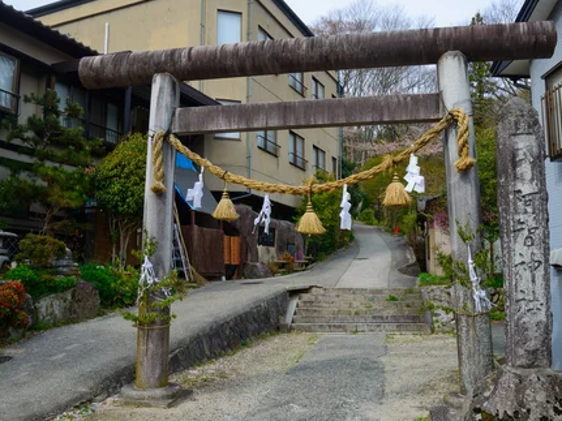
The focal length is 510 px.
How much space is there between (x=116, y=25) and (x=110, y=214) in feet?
34.4

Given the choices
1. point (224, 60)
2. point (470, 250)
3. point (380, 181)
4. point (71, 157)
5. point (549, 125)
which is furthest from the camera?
point (380, 181)

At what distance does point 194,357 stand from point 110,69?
492cm

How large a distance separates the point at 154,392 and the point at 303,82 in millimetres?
21452

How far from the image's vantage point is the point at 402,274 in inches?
814

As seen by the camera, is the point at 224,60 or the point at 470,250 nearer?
the point at 470,250

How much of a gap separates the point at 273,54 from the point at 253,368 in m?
5.27

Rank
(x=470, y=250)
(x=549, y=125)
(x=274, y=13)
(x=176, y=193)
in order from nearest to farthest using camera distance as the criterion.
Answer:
(x=470, y=250) → (x=549, y=125) → (x=176, y=193) → (x=274, y=13)

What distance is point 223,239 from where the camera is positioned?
742 inches

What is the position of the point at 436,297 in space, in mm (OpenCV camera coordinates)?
(4423, 2488, 14128)

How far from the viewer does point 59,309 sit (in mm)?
10569

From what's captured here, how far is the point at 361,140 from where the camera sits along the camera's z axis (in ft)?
129

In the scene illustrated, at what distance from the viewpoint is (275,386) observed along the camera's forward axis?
7.27 metres

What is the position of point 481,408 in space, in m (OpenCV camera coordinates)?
(1.74, 1.71, 4.23)

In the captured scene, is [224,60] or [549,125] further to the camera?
[549,125]

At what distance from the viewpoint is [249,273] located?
20.0m

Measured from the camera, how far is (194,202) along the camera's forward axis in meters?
7.19

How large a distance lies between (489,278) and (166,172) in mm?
4398

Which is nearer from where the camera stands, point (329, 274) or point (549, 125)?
point (549, 125)

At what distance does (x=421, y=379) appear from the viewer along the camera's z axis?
747 cm

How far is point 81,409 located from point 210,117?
13.1ft

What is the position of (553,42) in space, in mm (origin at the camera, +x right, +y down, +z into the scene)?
(3297, -2034, 6010)

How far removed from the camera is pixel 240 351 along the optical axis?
1052 centimetres
